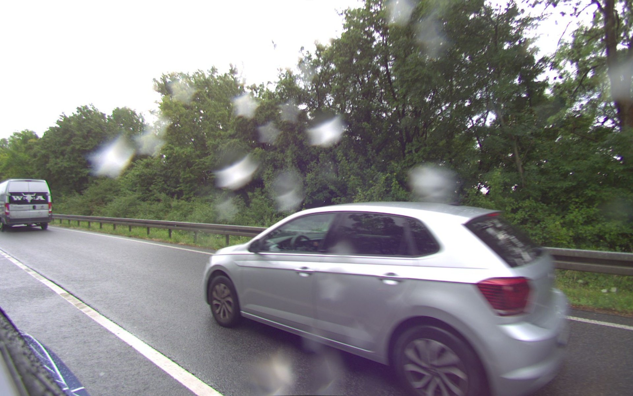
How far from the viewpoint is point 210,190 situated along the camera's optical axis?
19.6 meters

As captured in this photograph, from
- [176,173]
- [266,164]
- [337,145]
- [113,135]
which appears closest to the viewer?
[337,145]

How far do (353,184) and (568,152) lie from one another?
6121 millimetres

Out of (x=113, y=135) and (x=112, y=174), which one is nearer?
(x=112, y=174)

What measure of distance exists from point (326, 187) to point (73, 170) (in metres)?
29.4

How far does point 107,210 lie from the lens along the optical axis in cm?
2178

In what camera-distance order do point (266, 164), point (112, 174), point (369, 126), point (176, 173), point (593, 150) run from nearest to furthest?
point (593, 150) → point (369, 126) → point (266, 164) → point (176, 173) → point (112, 174)

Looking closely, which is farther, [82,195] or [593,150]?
[82,195]

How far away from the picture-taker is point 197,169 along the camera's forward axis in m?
18.3

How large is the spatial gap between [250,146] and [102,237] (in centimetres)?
811

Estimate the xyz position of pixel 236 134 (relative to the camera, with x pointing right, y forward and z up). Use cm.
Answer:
(-410, 1788, 332)

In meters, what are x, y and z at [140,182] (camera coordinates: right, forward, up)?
(-11.34, 21.82, 0.91)

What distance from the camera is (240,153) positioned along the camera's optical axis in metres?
16.4

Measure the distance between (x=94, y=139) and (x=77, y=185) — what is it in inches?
183

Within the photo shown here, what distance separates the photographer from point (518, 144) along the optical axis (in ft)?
28.0

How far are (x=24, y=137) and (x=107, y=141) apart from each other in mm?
17582

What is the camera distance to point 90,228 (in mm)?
19838

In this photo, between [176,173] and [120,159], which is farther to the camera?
[120,159]

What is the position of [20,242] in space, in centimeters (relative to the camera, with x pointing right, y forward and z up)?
(-1179, 1331, -178)

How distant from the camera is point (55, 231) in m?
18.0

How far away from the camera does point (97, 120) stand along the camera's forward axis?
1374 inches

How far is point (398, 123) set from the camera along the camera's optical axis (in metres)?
11.6

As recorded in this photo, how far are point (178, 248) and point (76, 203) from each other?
21.7 meters
